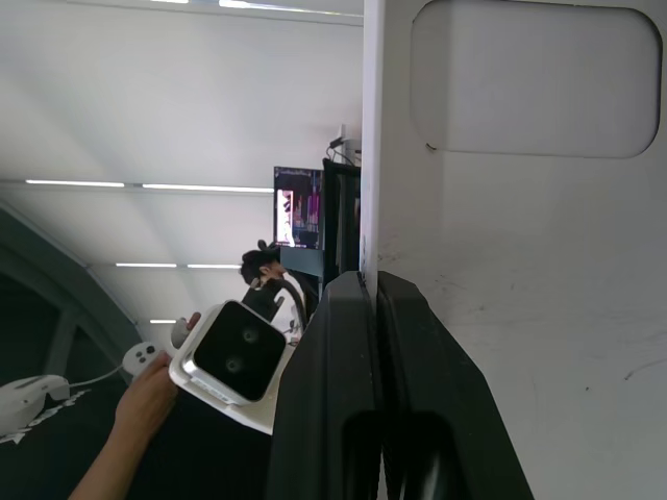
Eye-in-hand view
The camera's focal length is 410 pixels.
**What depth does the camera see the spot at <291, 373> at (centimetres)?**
6.8

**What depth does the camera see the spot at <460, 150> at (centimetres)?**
11.3

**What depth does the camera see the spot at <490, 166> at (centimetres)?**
11.3

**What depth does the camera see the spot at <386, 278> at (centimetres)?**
8.8

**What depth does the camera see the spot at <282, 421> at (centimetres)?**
6.1

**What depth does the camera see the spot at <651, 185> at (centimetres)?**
11.8

